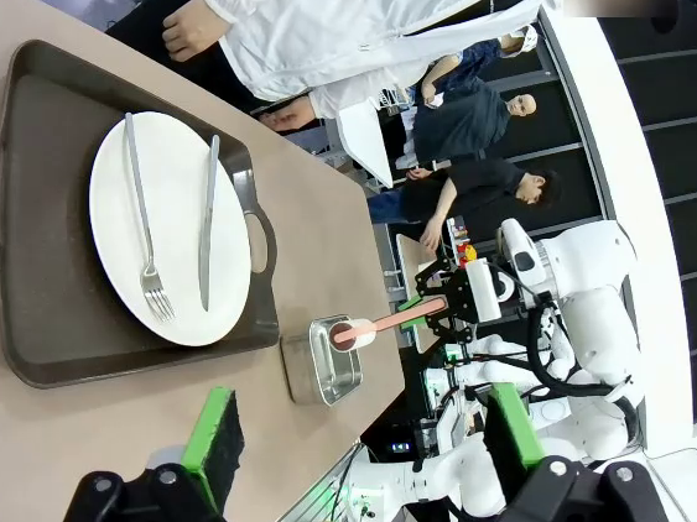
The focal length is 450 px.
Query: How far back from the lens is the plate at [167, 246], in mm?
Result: 441
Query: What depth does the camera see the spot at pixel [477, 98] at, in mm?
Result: 2627
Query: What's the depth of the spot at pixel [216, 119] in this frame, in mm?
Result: 602
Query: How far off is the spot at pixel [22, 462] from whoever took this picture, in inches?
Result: 9.3
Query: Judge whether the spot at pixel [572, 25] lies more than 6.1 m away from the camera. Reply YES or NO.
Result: NO
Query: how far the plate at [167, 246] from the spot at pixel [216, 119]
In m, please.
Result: 0.246
